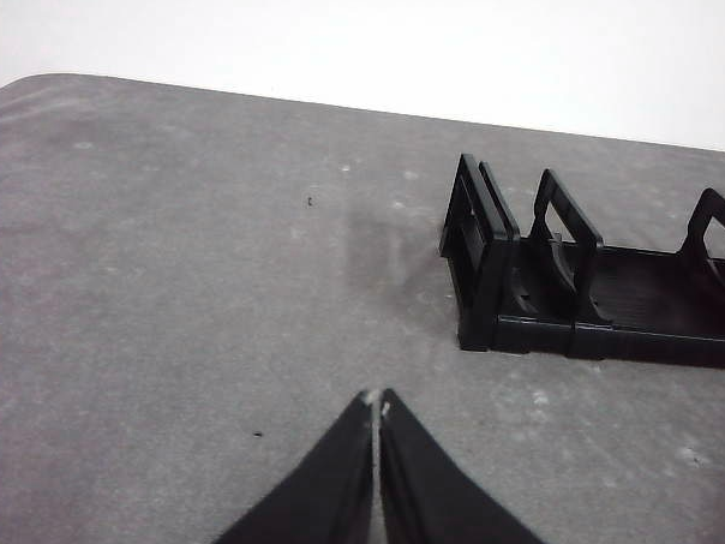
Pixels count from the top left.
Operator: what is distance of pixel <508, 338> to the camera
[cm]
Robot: Its depth is about 32.0 cm.
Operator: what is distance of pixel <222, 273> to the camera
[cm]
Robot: Its depth is about 35.9 cm.
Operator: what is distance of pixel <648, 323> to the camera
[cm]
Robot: Its depth is about 35.9 cm.
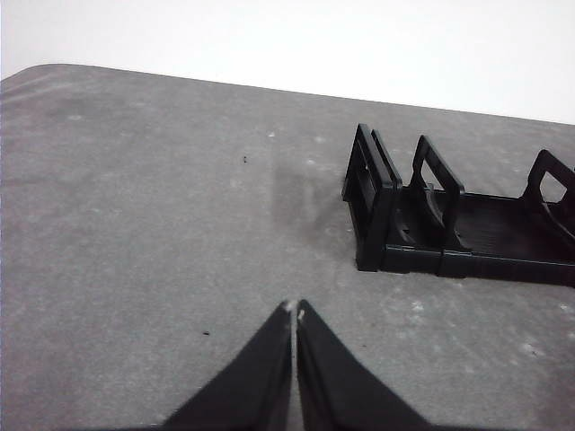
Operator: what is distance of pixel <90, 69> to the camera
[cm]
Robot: Its depth is about 65.9 cm.
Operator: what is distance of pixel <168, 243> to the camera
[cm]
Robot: Its depth is about 32.0 cm.
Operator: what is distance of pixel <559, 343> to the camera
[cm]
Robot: Its depth is about 28.6 cm.
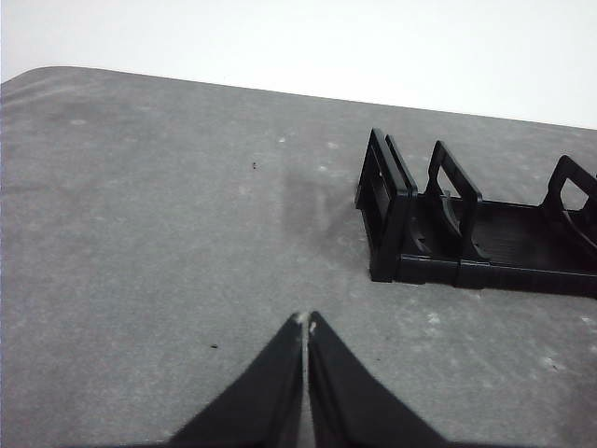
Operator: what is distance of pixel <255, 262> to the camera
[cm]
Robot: Its depth is about 32.3 cm.
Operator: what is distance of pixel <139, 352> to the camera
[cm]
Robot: Its depth is about 24.2 cm.
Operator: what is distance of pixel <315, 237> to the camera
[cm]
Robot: Its depth is about 36.1 cm.
